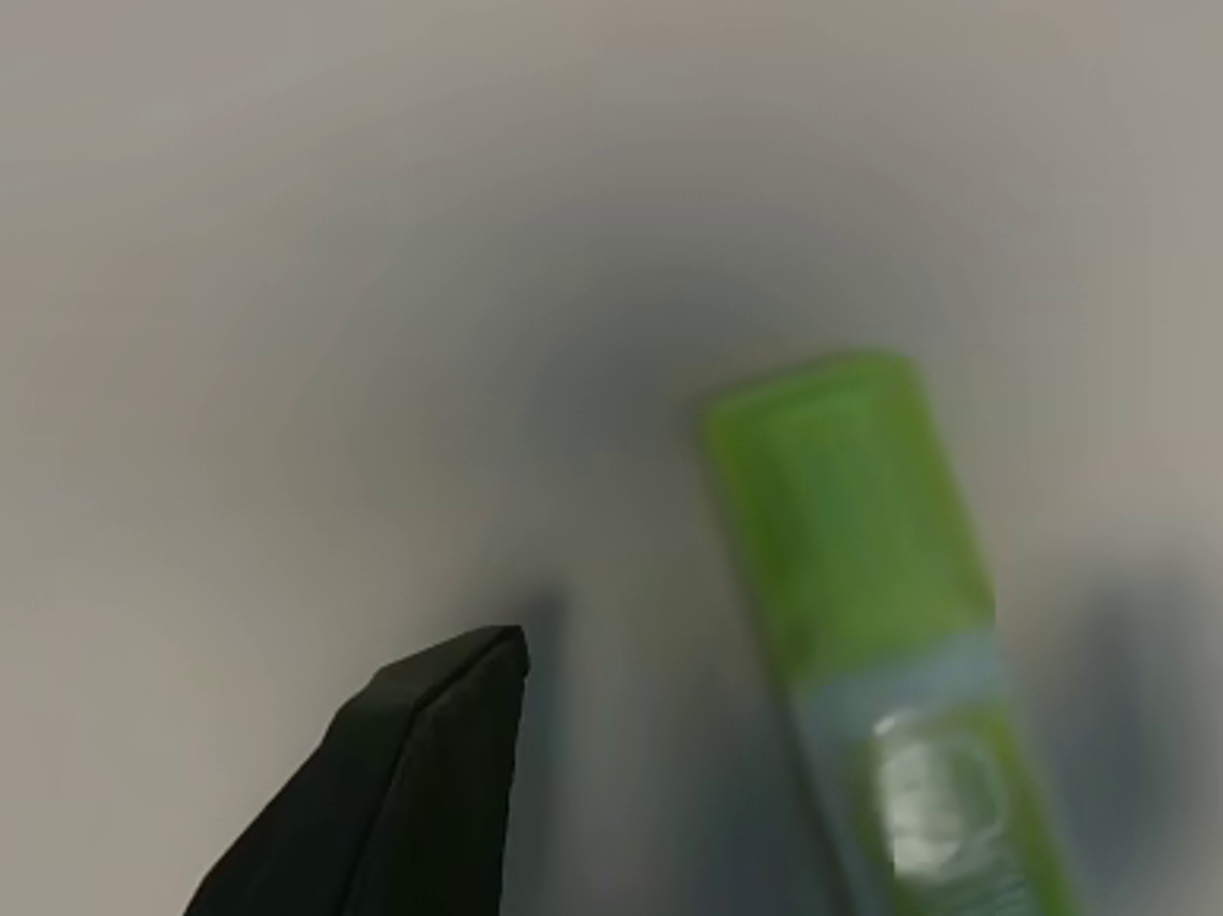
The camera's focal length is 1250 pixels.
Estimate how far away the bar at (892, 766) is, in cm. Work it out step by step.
Real size ≈ 2.4 cm
Endpoints: (813, 792), (1014, 727)
Size in the image = sqrt((1014 - 813)^2 + (792 - 727)^2) = 211 px
Distance = focal length * real size / size in the image = 1250 * 2.4 / 211 = 14.2 cm
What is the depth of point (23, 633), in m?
0.141
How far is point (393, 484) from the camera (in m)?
0.146
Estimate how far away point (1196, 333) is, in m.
0.154
